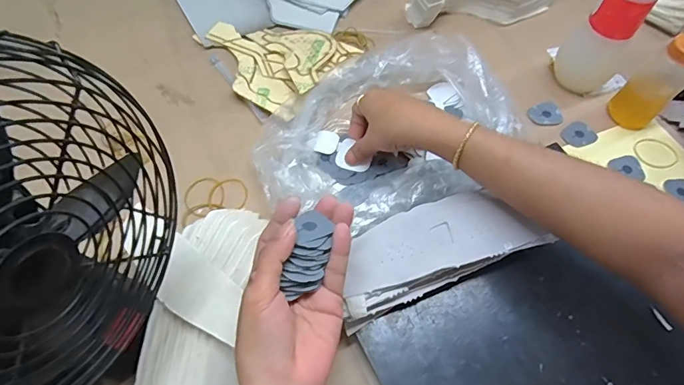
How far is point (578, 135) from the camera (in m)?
0.526
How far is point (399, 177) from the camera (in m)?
0.448
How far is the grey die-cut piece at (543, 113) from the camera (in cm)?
54.3
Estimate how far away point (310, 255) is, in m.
0.314
